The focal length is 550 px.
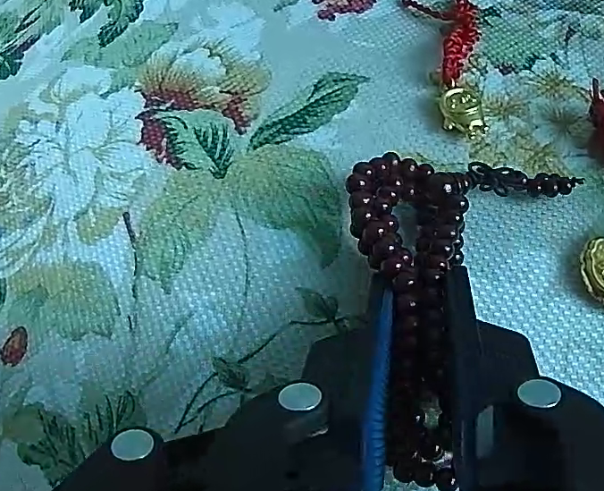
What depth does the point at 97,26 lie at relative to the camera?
211 millimetres

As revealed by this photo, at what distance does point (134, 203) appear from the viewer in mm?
164

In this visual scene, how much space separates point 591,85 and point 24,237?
0.639ft

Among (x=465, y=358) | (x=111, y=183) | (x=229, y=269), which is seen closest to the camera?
(x=465, y=358)

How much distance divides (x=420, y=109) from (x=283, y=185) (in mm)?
49

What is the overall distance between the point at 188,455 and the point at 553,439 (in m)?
0.050

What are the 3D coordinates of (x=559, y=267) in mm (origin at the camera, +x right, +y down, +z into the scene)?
(66, 7, 132)

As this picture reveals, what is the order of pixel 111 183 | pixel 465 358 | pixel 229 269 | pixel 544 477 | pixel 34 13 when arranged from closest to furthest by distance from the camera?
pixel 544 477
pixel 465 358
pixel 229 269
pixel 111 183
pixel 34 13

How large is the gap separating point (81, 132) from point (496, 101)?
14.3 cm

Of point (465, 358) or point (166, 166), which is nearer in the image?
point (465, 358)

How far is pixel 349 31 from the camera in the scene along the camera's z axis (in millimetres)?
184

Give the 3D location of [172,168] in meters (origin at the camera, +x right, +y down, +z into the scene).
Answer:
(-0.041, -0.023, 0.168)

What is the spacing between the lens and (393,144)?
158 millimetres

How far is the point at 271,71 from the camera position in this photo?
0.180 m

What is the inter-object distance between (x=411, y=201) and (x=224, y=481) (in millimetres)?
94

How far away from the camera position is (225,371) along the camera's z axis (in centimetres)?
13.6

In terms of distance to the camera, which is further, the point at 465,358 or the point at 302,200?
the point at 302,200

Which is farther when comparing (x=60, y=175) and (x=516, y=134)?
(x=60, y=175)

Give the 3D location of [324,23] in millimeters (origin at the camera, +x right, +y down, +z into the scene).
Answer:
(7, -80, 188)

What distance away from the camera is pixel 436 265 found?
0.118m

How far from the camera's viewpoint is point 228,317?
0.466 ft

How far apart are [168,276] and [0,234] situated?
7.0 cm

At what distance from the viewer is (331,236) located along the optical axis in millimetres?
148
